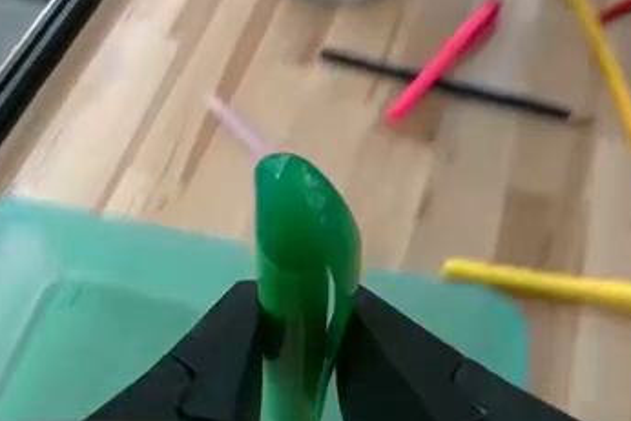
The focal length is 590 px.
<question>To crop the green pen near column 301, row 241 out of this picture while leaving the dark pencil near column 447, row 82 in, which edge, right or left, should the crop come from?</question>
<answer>left</answer>
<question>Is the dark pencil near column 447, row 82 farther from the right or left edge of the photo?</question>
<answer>left</answer>
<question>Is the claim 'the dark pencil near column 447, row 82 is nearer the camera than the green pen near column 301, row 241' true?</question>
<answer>no</answer>
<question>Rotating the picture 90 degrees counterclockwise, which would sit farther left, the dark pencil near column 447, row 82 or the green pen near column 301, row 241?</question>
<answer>the dark pencil</answer>
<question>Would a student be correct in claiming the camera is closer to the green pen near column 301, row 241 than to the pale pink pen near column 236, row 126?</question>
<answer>yes</answer>
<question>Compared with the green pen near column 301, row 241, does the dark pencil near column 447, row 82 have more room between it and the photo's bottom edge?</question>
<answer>yes</answer>
